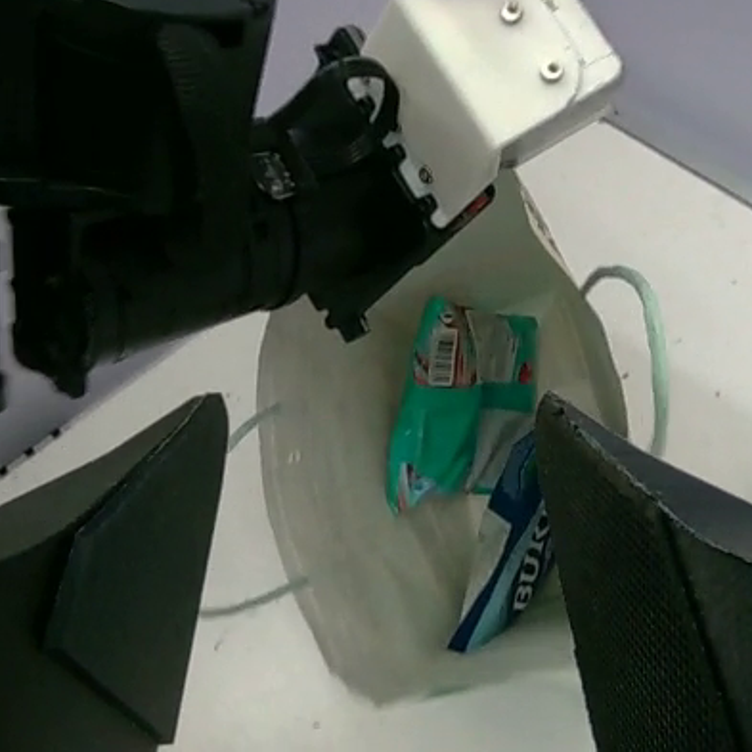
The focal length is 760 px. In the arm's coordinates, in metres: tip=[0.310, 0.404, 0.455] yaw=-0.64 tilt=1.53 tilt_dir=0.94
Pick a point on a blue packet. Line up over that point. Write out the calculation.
Blue packet: pixel (511, 552)
Where the gripper would land: (531, 728)
Gap right in the image ≈ 0.009 m, after correcting for the viewing angle (in raw pixels, the point is left of the landing spot)
Gap up in the image ≈ 0.060 m
Image right, in the arm's axes = (cos(yaw), sin(yaw)) = (cos(-0.64), sin(-0.64)) = (0.802, -0.597)
Image up, in the arm's axes = (-sin(yaw), cos(yaw)) = (0.597, 0.802)
Move = gap right · image right + gap up · image up = 0.009 · (0.802, -0.597) + 0.060 · (0.597, 0.802) = (0.043, 0.043) m
Goal = tip + move = (0.310, 0.404) + (0.043, 0.043) = (0.353, 0.447) m
Distance to move = √(0.043² + 0.043²) = 0.061 m
Already lined up (within 0.02 m)? 0.061 ≥ 0.02, so no
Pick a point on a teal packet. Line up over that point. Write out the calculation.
Teal packet: pixel (454, 410)
Where the gripper would land: (531, 728)
Gap right in the image ≈ -0.017 m
Gap up in the image ≈ 0.152 m
Image right, in the arm's axes = (cos(yaw), sin(yaw)) = (cos(-0.64), sin(-0.64)) = (0.802, -0.597)
Image up, in the arm's axes = (-sin(yaw), cos(yaw)) = (0.597, 0.802)
Move = gap right · image right + gap up · image up = -0.017 · (0.802, -0.597) + 0.152 · (0.597, 0.802) = (0.077, 0.132) m
Goal = tip + move = (0.310, 0.404) + (0.077, 0.132) = (0.387, 0.536) m
Distance to move = √(0.077² + 0.132²) = 0.153 m
Already lined up (within 0.02 m)? 0.153 ≥ 0.02, so no
